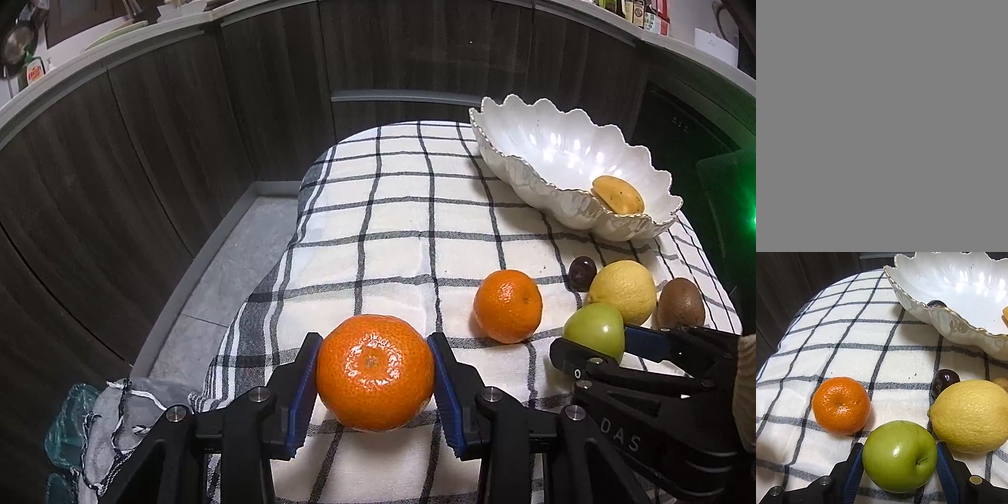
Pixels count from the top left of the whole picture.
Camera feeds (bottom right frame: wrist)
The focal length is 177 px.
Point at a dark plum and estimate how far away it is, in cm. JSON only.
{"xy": [944, 382], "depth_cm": 14.3}
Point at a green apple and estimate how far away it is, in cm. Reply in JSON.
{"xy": [899, 456], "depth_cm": 9.4}
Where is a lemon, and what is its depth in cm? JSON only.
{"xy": [972, 416], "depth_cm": 9.9}
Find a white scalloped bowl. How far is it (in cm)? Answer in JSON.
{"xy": [954, 321], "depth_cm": 12.5}
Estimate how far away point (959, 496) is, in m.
0.068
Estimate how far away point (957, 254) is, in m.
0.236
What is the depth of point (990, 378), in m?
0.168
